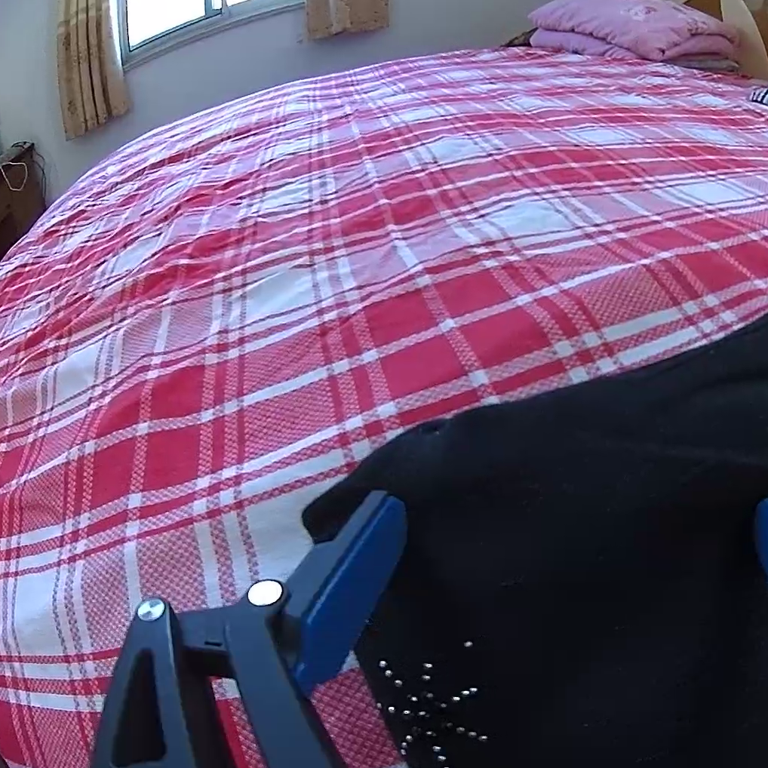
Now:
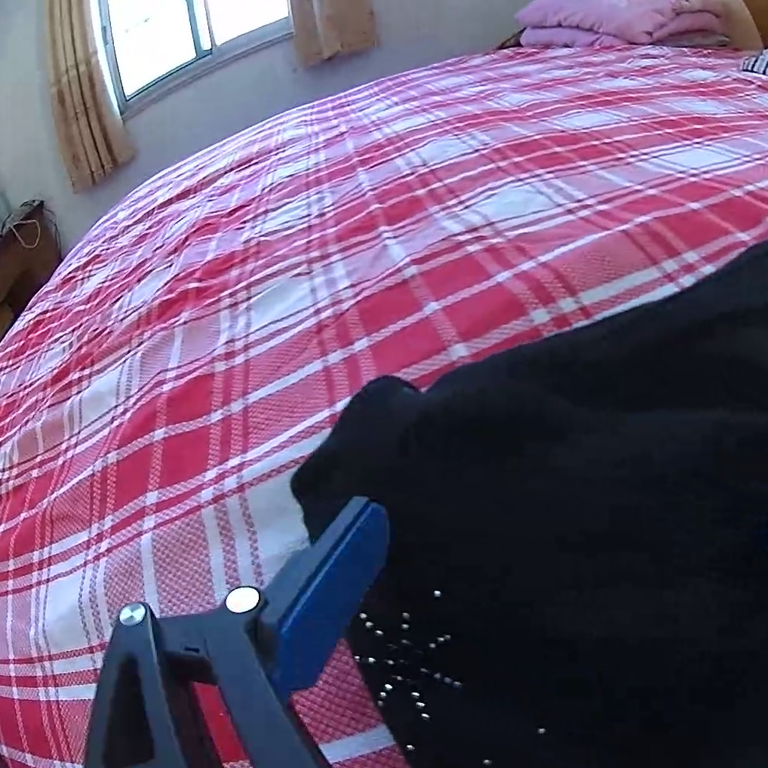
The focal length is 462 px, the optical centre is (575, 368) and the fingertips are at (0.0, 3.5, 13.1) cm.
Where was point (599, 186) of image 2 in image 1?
[616, 211]
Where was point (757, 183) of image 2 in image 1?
out of view
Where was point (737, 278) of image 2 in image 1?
[764, 334]
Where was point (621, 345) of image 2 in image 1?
[650, 393]
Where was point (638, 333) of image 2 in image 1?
[667, 383]
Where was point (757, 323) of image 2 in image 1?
out of view
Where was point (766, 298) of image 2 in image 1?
out of view
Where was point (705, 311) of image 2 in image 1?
[730, 364]
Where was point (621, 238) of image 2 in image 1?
[642, 273]
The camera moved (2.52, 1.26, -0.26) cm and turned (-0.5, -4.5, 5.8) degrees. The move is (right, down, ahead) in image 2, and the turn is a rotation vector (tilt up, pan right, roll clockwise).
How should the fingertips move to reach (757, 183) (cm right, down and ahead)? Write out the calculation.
Match in image 1: out of view, so can't triangulate
Depth: about 28.6 cm
Right of the camera: about 12.6 cm
Down from the camera: about -12.8 cm
Offset = (right, down, depth) - fingertips = (12.6, -12.8, 28.6) - (0.0, 3.5, 13.1) = (12.6, -16.3, 15.5) cm
Between the fingers? no
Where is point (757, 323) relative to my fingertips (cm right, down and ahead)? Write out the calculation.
Match in image 1: out of view, so can't triangulate
Depth: about 14.0 cm
Right of the camera: about 5.8 cm
Down from the camera: about -1.4 cm
Offset = (right, down, depth) - fingertips = (5.8, -1.4, 14.0) - (0.0, 3.5, 13.1) = (5.8, -4.9, 0.9) cm
Between the fingers? no
